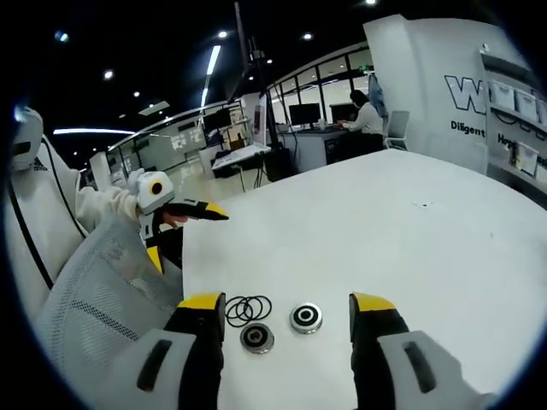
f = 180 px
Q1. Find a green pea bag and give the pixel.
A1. Not in the image

